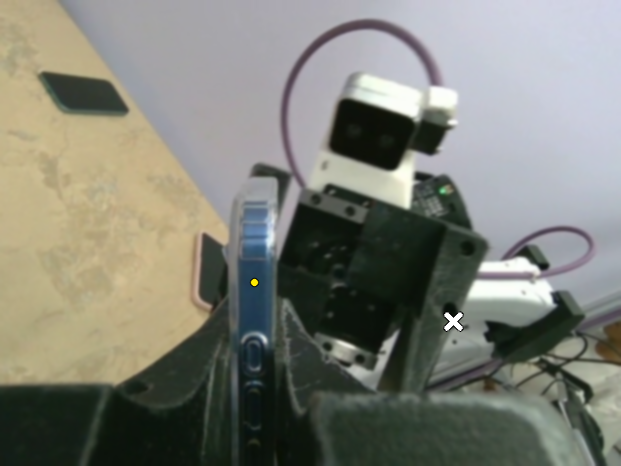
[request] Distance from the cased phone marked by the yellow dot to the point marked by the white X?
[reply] 13.3 centimeters
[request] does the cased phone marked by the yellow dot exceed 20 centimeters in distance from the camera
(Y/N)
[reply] N
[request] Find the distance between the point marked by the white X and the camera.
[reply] 19.8 centimeters
